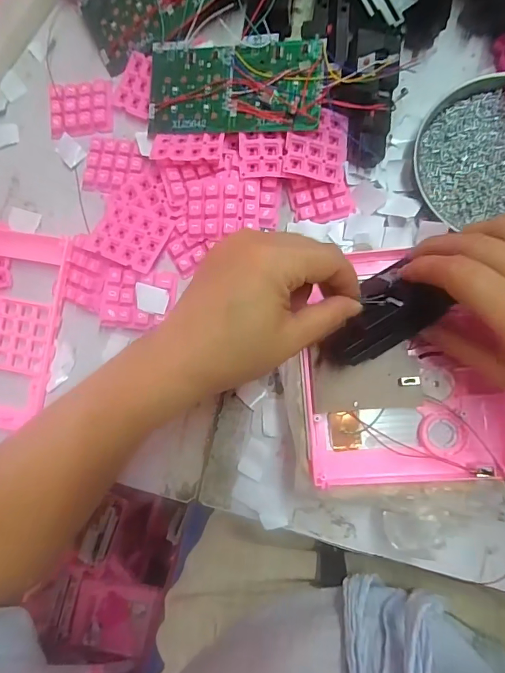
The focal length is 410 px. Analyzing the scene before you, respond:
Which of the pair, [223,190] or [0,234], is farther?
[0,234]

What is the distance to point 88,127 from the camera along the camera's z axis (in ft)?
1.227

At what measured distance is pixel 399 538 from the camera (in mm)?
287

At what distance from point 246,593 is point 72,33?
1.817 feet

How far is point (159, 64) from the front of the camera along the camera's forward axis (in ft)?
1.139

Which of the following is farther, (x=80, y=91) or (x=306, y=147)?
(x=80, y=91)

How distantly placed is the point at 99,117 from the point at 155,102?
5.8 cm

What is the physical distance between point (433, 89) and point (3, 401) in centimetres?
45.2

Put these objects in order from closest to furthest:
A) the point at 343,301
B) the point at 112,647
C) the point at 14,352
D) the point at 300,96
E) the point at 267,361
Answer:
the point at 267,361 → the point at 343,301 → the point at 300,96 → the point at 14,352 → the point at 112,647

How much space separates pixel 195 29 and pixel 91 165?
0.141 meters

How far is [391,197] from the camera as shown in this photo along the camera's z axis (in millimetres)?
330

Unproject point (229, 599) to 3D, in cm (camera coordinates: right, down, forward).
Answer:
(-2.1, 24.3, 38.1)

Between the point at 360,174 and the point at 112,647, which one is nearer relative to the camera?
the point at 360,174

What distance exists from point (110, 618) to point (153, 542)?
0.453ft

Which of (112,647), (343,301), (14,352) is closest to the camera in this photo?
(343,301)

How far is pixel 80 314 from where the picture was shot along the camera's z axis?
357mm

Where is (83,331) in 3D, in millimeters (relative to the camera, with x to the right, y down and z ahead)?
(-145, -4, 354)

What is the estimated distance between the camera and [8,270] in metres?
0.366

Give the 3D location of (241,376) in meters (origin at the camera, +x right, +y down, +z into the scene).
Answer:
(-0.006, 0.021, 0.218)

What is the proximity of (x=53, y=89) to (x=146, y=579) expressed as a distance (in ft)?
2.684

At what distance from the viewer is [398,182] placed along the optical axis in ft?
1.105

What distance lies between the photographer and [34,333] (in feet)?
1.156

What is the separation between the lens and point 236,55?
33.1 centimetres
